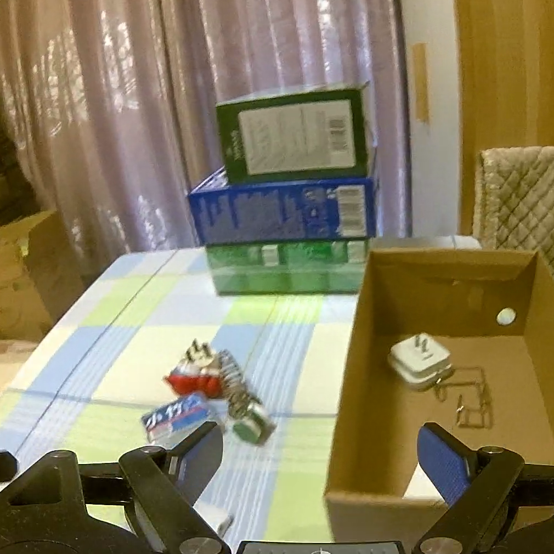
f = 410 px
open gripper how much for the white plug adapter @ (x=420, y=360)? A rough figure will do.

64 millimetres.

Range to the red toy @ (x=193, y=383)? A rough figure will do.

473 millimetres.

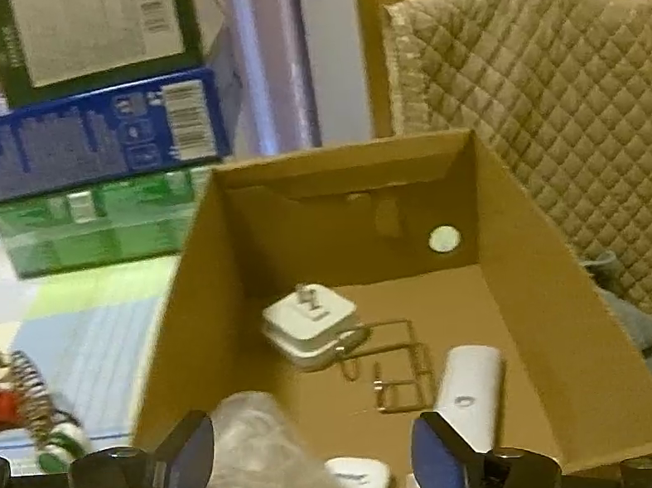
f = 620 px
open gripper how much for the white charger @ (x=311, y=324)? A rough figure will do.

65 millimetres.

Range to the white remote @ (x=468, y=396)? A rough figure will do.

380 millimetres.

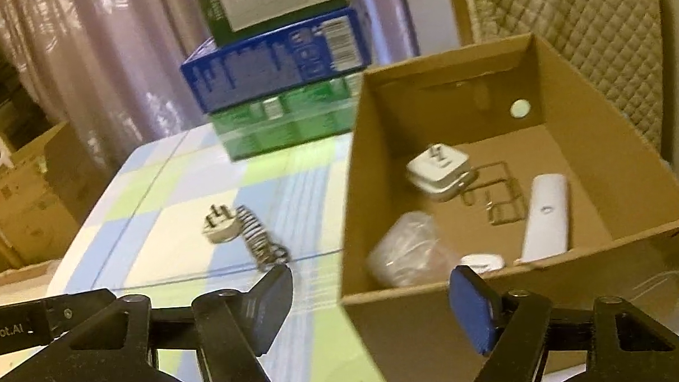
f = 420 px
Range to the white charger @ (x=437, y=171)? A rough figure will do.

458 millimetres.

